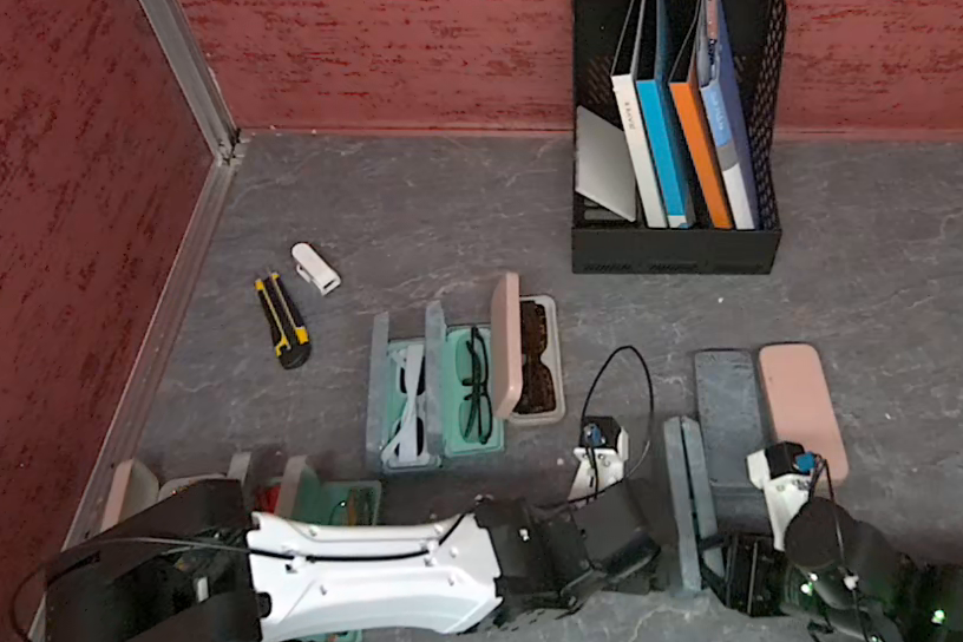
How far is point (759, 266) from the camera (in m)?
1.077
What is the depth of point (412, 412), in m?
0.932
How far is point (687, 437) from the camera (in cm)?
85.6
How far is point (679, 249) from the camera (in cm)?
103.7
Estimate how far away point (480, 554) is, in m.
0.584
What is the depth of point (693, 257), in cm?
106.3
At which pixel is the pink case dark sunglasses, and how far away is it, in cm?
(526, 339), 100.8 cm
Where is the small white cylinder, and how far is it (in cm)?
(309, 266), 105.2 cm
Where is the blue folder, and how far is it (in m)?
(737, 165), 0.945 m
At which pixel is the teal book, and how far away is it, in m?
(676, 178), 0.971 m
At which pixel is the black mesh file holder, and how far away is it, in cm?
(598, 246), 104.1 cm
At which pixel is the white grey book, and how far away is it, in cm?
(652, 202), 100.0 cm
